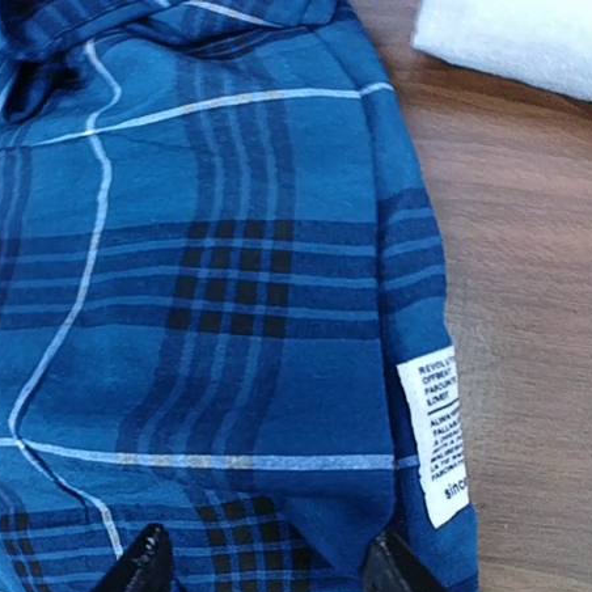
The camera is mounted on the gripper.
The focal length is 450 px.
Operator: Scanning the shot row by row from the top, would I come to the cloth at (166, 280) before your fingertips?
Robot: yes
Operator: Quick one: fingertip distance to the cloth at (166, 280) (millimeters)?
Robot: 81 millimetres
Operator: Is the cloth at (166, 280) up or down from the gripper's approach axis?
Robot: up
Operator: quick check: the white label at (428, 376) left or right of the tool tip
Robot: right
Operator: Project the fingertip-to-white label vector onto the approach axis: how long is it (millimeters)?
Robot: 37 millimetres
